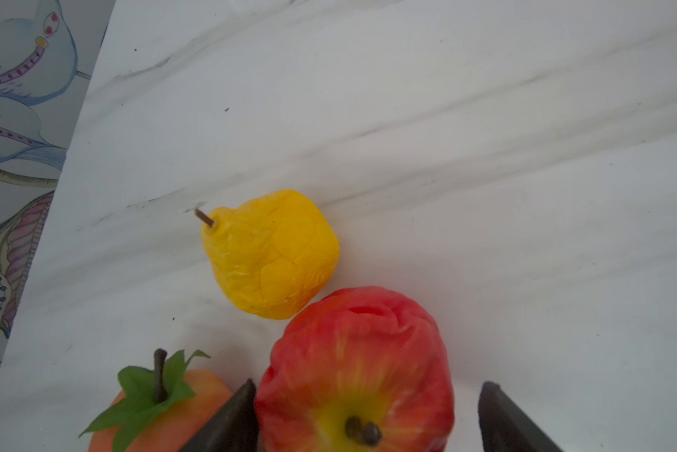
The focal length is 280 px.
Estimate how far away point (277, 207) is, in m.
0.120
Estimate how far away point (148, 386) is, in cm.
12.3
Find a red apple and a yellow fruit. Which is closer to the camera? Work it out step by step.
Red apple: pixel (353, 377), depth ≈ 7.6 cm
Yellow fruit: pixel (271, 253), depth ≈ 10.8 cm
Compare the depths: 7.6 < 10.8
Answer: red apple
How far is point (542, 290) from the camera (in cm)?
12.6
